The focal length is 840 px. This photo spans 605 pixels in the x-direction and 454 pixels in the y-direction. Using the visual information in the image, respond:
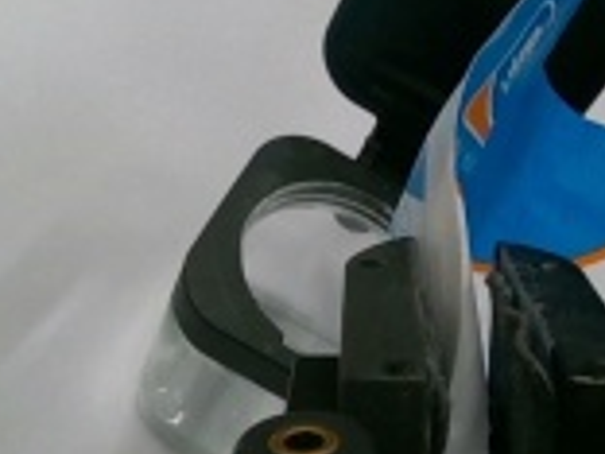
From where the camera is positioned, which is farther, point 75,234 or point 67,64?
point 67,64

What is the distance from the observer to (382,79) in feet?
0.801

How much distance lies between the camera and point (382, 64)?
0.242m

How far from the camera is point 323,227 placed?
24.3 centimetres

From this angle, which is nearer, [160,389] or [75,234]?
[160,389]

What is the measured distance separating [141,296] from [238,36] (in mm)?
142

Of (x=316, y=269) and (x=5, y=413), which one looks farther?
(x=5, y=413)

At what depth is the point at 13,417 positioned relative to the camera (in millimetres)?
259

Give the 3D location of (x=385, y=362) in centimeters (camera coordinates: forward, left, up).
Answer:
(8.0, -0.8, -1.3)

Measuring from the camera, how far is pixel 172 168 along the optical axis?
33.2 centimetres

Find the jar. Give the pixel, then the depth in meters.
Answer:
(277, 292), 0.227 meters

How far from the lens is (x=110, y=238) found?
0.306m

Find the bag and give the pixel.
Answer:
(521, 164)

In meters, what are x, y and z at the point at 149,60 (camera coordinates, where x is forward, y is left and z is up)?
(0.360, 0.062, 0.068)

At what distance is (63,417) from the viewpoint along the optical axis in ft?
0.866

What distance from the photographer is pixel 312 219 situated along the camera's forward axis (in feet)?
0.796

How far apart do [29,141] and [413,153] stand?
0.148 m

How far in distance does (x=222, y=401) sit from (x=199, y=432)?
0.021m
